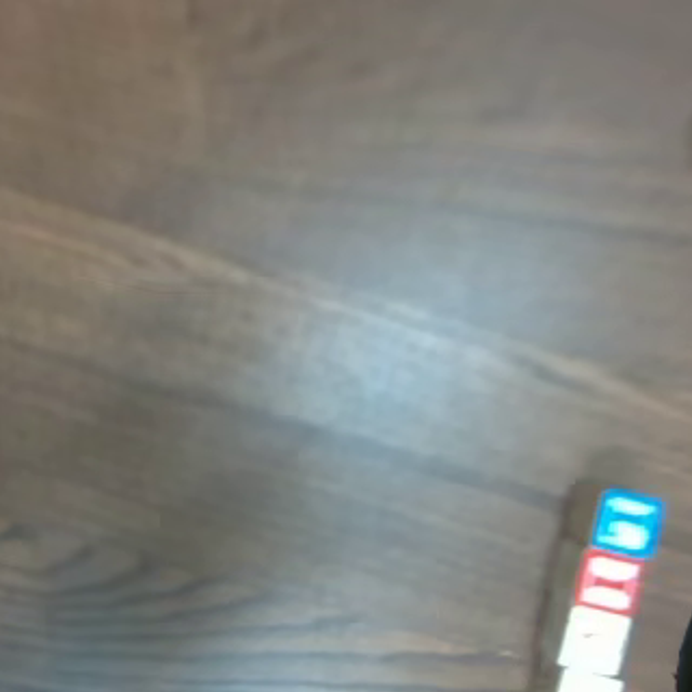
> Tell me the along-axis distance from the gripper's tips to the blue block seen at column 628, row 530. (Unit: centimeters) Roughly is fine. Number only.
21
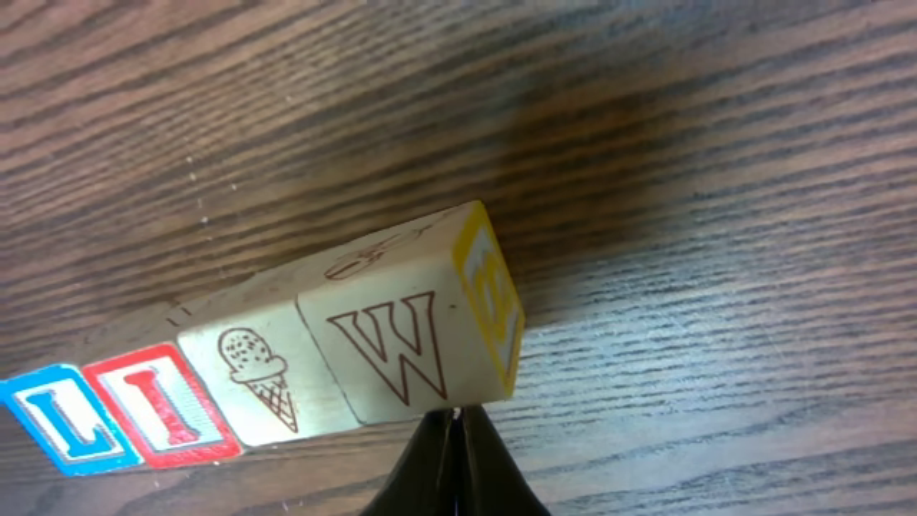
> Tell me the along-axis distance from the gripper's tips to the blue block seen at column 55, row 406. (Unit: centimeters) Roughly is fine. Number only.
1
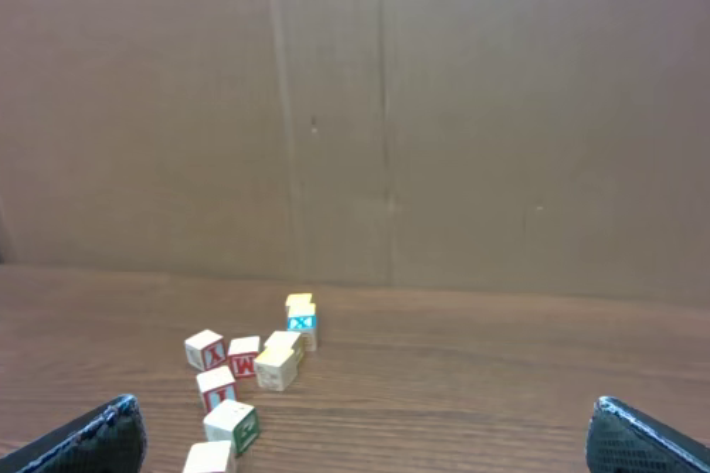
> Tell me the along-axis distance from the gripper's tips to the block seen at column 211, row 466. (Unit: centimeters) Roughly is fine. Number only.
16
